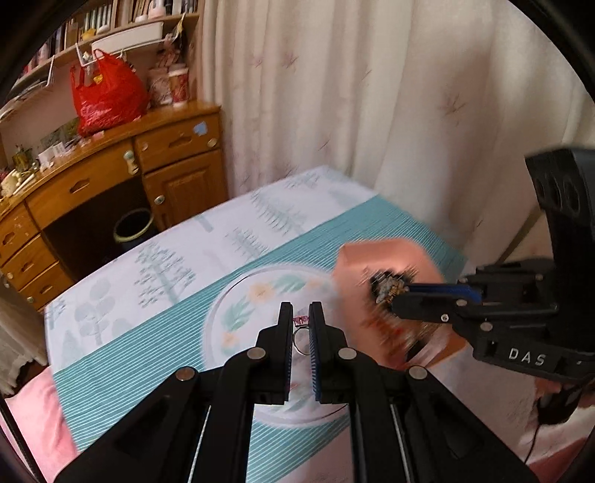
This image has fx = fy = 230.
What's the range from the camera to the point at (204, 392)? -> 6.4 cm
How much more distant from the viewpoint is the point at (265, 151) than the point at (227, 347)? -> 39.9 cm
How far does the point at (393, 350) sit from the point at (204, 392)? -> 22.1 cm
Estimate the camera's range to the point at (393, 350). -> 22.4 cm
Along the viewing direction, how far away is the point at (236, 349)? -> 22.5 cm
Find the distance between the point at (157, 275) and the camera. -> 27.5 cm
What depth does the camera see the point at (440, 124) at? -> 28.2 cm
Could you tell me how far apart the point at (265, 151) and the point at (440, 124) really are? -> 48.4 cm
